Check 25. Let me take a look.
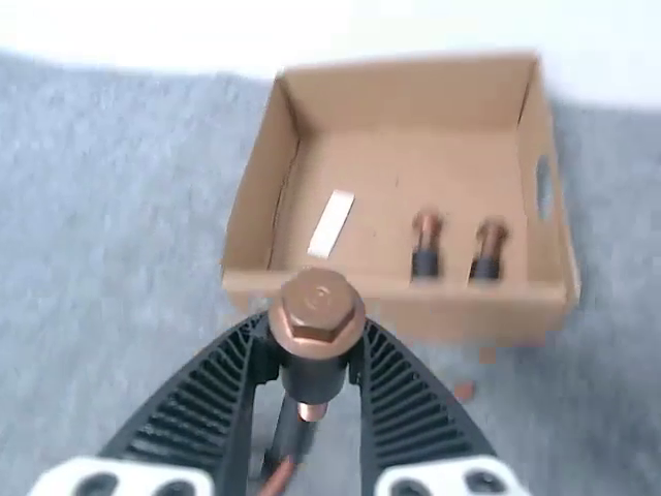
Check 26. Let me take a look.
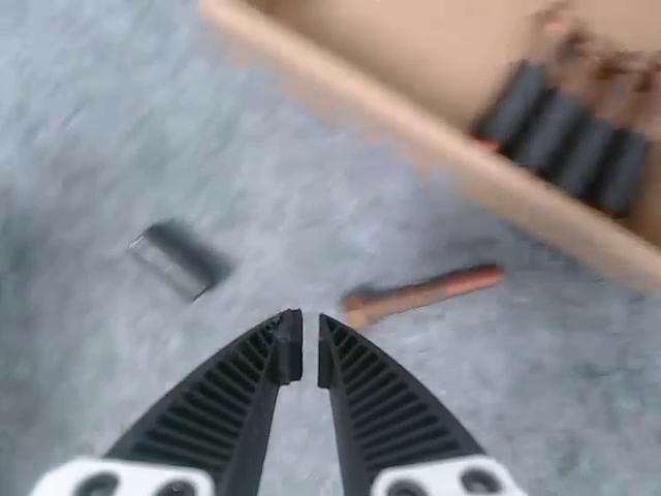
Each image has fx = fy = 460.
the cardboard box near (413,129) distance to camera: 0.14 meters
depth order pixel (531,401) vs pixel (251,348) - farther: pixel (531,401)
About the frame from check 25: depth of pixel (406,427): 0.09 meters
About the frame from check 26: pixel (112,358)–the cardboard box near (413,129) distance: 0.17 meters
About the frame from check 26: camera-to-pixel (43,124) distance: 0.20 meters
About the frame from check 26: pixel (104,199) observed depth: 0.20 meters
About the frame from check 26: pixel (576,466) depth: 0.23 meters
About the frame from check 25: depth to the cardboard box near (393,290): 0.25 meters
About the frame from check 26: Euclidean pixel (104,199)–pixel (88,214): 0.01 meters
